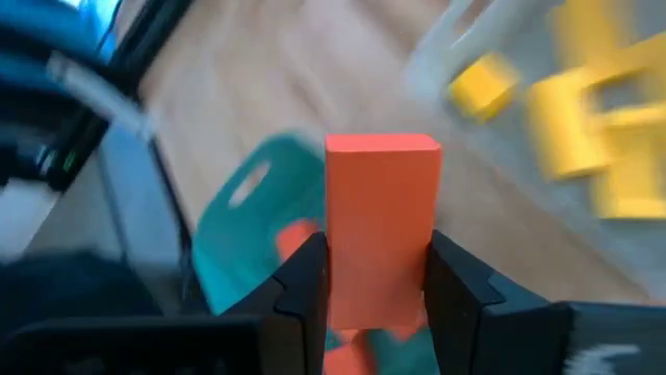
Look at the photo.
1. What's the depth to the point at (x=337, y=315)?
10 centimeters
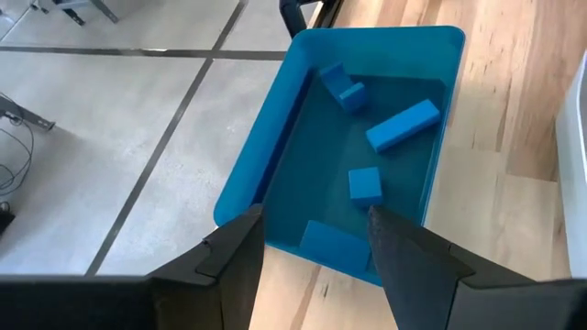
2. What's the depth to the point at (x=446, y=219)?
27 centimeters
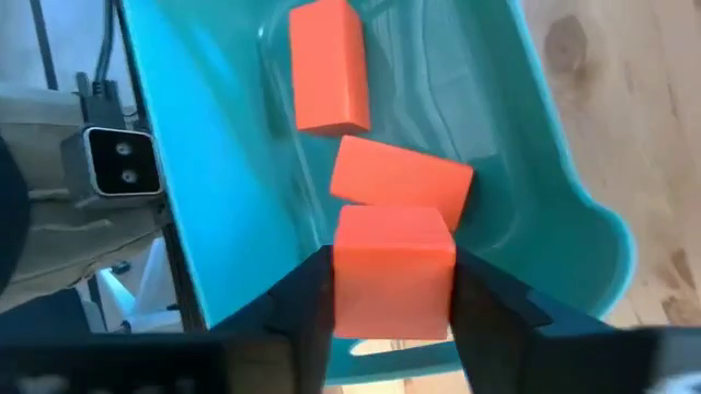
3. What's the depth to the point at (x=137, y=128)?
25 centimeters
